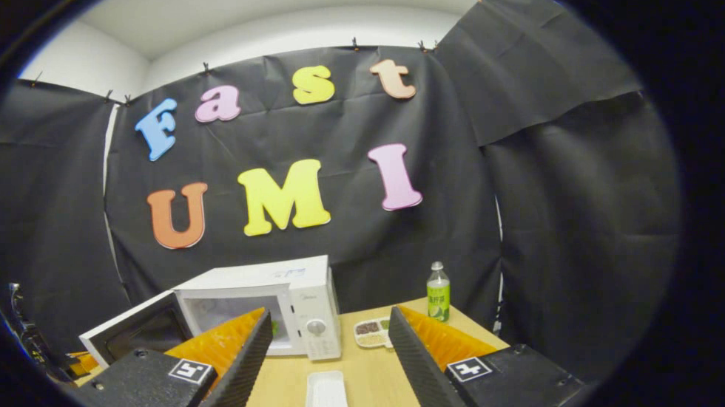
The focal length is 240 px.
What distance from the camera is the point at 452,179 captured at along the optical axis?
3.098 ft

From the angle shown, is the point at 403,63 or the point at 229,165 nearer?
the point at 229,165

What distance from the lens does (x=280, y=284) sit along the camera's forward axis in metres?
0.486

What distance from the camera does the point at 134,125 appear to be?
2.112 feet

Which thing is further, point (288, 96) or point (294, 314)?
point (288, 96)

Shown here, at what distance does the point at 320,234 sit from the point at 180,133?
0.808 metres

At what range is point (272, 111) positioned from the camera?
89.4 cm

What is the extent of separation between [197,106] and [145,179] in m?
0.448

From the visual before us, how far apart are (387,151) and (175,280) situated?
3.520 feet

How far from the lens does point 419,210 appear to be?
0.927 m

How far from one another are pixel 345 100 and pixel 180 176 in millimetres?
796

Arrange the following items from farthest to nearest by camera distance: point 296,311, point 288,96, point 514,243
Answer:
point 288,96 → point 514,243 → point 296,311

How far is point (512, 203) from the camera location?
0.804m

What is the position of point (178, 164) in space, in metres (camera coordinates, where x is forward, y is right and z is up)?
(0.764, -0.757, 0.207)

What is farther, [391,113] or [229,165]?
[391,113]

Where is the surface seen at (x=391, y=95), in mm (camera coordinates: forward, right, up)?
(960, 149, 547)

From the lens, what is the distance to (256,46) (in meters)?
0.945

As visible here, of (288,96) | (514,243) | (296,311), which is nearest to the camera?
(296,311)

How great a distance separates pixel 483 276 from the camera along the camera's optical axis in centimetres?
90.0

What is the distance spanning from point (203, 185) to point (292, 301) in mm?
684

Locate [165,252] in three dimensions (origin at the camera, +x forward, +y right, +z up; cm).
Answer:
(69.7, -79.2, -21.7)

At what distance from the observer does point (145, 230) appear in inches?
26.06

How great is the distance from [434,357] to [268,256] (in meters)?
0.860
